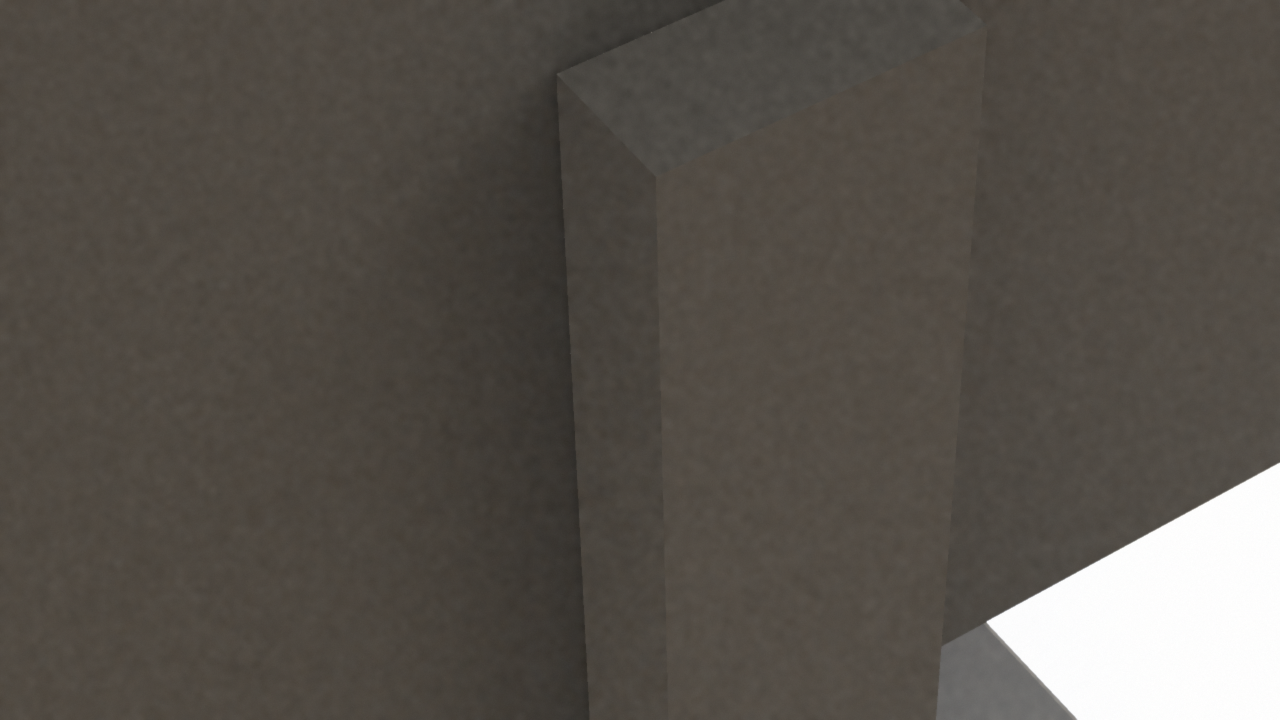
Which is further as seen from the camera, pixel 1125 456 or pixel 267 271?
pixel 1125 456

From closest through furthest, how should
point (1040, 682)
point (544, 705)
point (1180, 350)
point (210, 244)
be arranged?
point (210, 244) → point (544, 705) → point (1180, 350) → point (1040, 682)

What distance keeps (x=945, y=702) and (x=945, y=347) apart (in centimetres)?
22.8

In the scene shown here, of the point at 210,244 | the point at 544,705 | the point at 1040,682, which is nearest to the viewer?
the point at 210,244

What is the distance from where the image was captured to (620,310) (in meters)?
0.459

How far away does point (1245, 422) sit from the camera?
615mm

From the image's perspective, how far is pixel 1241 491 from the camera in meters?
0.760

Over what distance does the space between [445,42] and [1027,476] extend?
19.0 cm

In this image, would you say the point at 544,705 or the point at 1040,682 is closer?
the point at 544,705

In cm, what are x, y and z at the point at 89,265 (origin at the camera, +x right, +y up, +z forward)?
(-7.1, 1.2, 41.8)

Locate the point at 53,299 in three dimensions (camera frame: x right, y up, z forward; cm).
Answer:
(-7.6, 0.8, 41.9)

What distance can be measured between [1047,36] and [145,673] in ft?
0.556

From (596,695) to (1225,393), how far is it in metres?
0.142

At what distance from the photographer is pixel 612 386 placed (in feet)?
1.556

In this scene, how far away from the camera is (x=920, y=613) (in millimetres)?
537

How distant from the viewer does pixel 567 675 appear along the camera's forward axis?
53.9 centimetres

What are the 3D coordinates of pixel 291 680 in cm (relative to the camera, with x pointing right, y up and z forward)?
(-5.4, -4.9, 49.7)

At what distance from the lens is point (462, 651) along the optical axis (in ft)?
1.698

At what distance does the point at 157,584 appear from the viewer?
0.465 m

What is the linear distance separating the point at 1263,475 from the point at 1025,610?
72 mm

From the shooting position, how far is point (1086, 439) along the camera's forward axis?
1.921 feet
